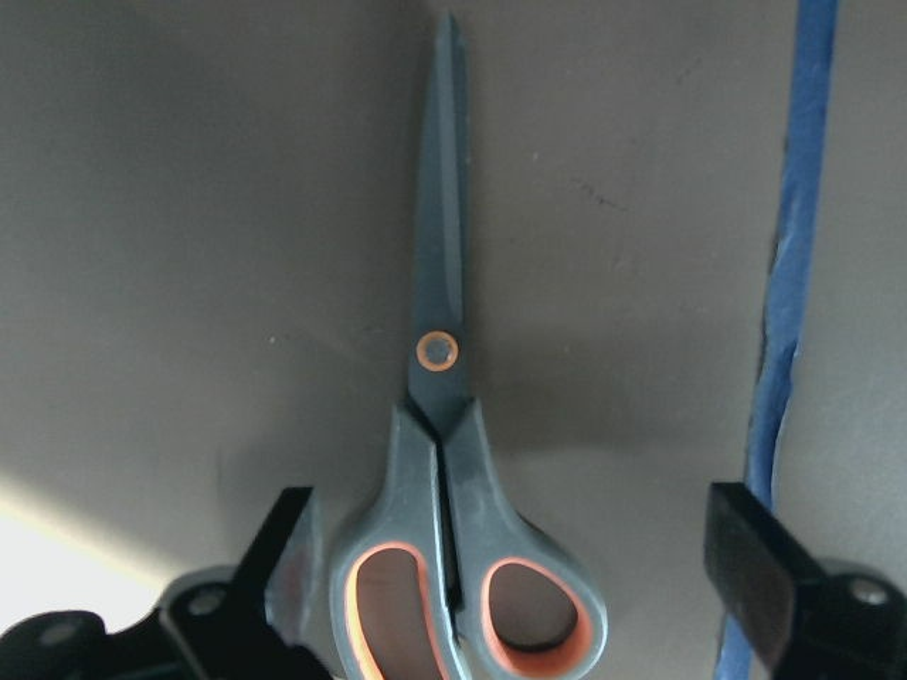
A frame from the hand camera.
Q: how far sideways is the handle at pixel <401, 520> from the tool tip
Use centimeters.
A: It's 2.9 centimeters to the left.
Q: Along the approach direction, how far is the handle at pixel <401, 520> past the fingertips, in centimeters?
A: 1.6 centimeters in the pointing direction.
